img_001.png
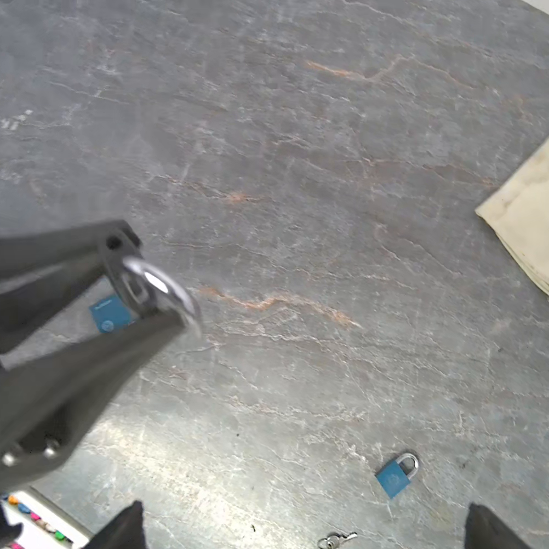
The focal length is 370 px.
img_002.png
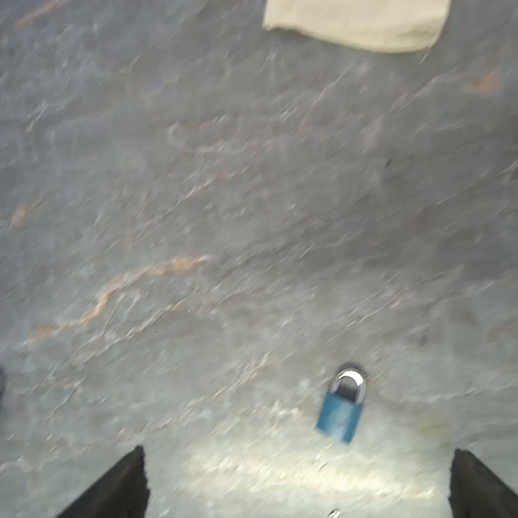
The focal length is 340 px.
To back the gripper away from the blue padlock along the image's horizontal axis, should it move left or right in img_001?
left
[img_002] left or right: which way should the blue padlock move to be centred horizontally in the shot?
left
